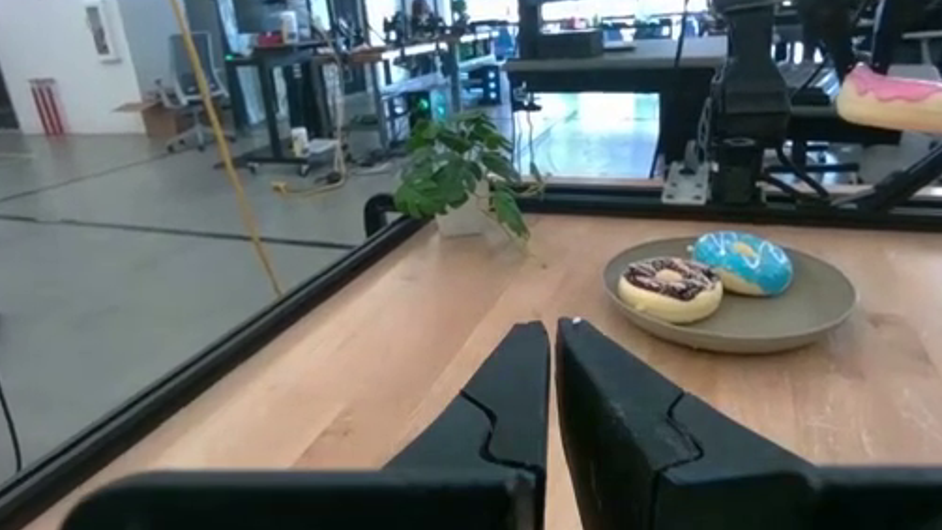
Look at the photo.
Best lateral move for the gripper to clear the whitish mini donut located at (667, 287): left.
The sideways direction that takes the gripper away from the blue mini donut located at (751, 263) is left.
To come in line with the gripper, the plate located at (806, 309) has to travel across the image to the left.
